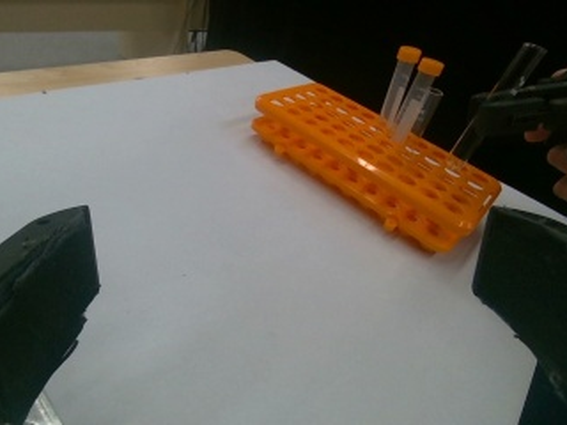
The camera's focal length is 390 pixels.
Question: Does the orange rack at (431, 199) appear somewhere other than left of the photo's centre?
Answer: yes

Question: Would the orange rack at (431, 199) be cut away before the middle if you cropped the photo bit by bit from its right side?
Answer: yes

